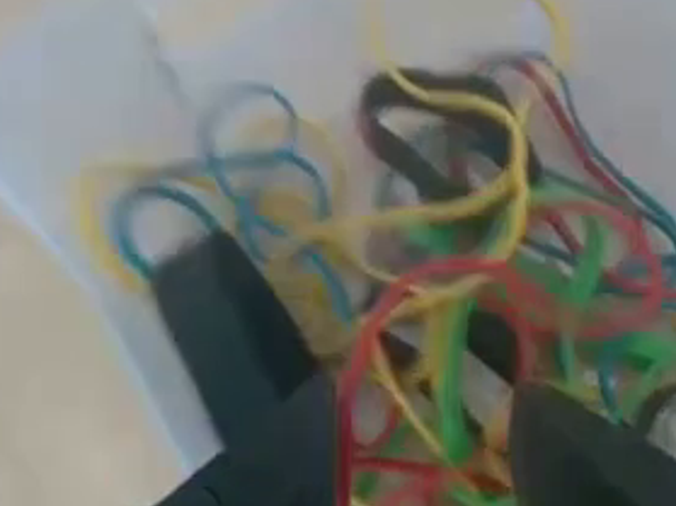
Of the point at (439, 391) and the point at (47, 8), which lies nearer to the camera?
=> the point at (439, 391)
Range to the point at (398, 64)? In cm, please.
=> about 23.6cm
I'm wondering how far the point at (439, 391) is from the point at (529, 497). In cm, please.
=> about 8.5cm
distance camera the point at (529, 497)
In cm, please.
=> about 9.5cm
